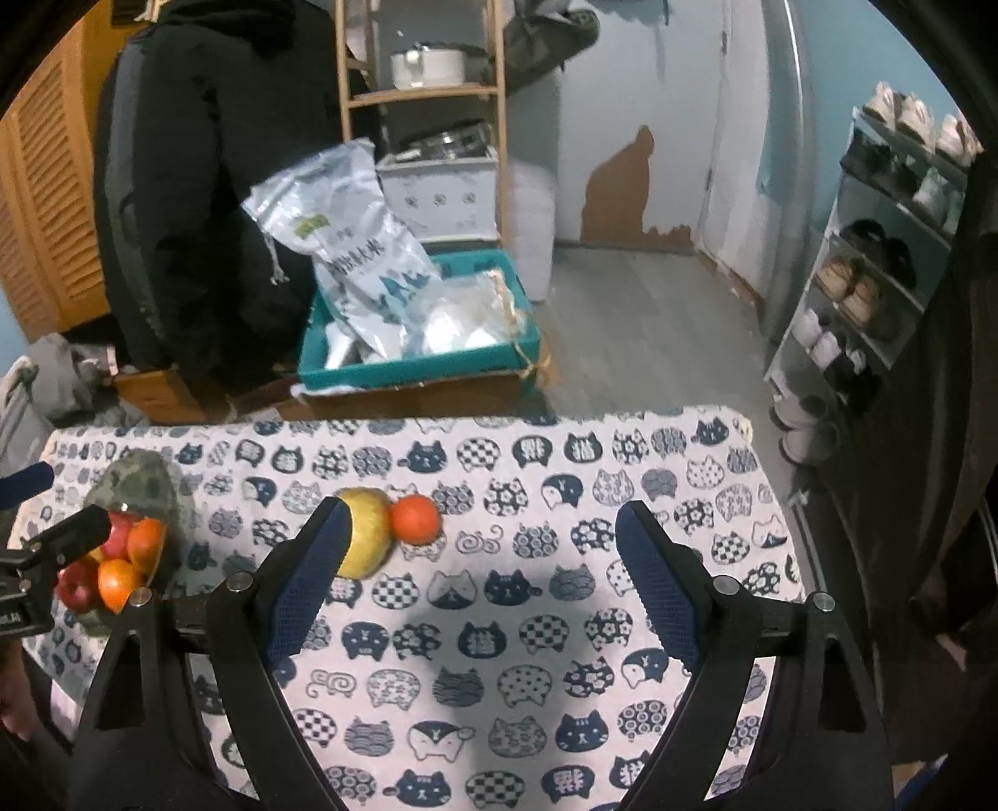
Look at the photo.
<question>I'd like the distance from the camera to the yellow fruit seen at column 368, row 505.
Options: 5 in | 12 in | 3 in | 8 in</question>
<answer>12 in</answer>
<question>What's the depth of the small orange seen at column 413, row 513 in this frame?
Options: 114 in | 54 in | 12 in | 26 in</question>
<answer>12 in</answer>
